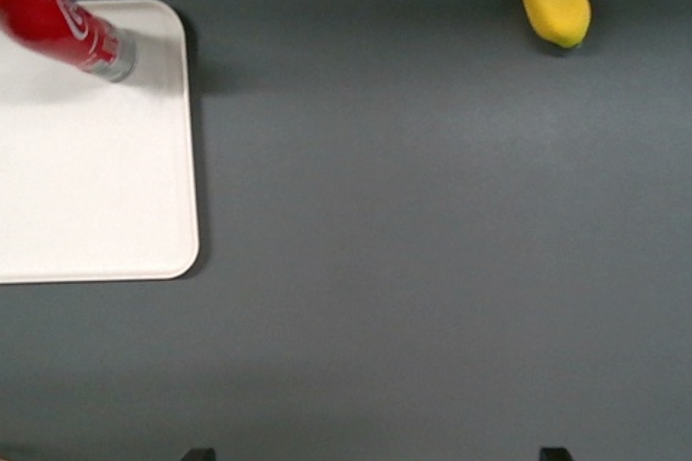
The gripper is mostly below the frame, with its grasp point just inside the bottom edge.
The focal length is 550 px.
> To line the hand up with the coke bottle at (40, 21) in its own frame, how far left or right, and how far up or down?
26.8 cm left and 20.6 cm up
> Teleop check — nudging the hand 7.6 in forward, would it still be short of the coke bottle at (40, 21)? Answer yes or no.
Yes
